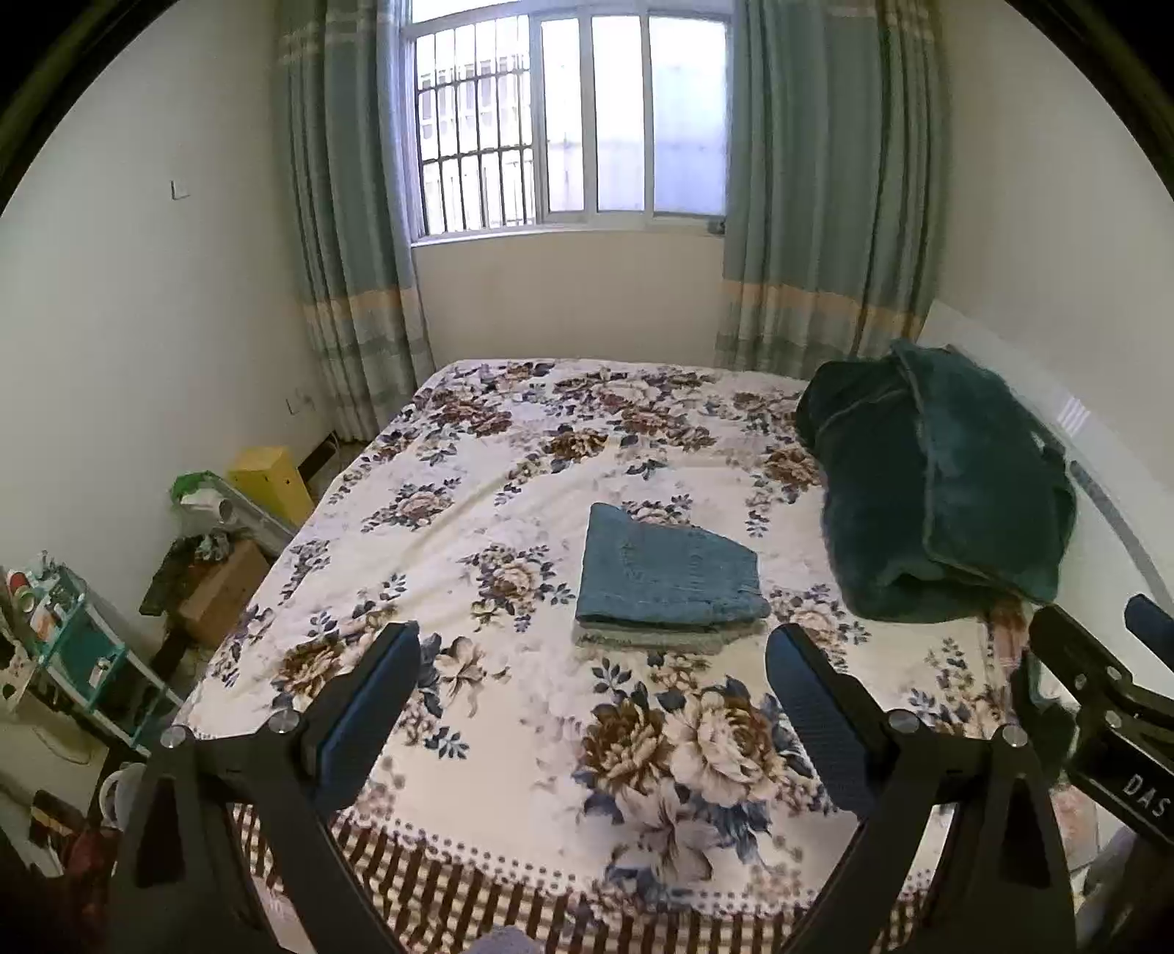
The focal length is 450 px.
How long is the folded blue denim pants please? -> 0.289 meters end to end.
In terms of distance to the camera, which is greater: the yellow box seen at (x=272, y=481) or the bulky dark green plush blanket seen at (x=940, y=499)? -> The yellow box, I'd say.
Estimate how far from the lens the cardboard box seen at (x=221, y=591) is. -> The depth is 1.088 meters.
